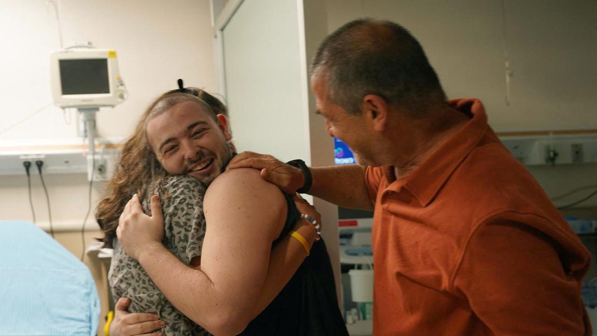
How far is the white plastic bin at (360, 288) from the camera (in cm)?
211.5
